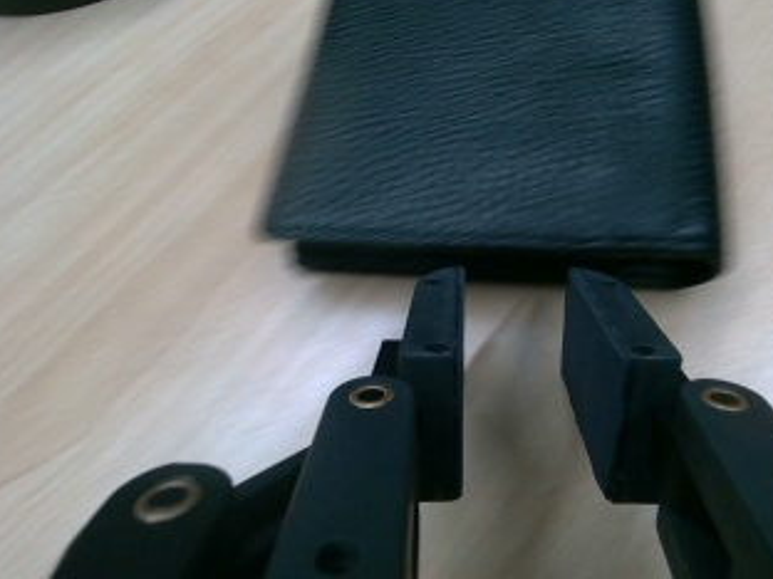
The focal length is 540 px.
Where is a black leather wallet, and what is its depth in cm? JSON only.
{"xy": [501, 152], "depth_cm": 12.3}
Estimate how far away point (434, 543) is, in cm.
10.1
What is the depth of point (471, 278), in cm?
12.2
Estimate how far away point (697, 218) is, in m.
0.111
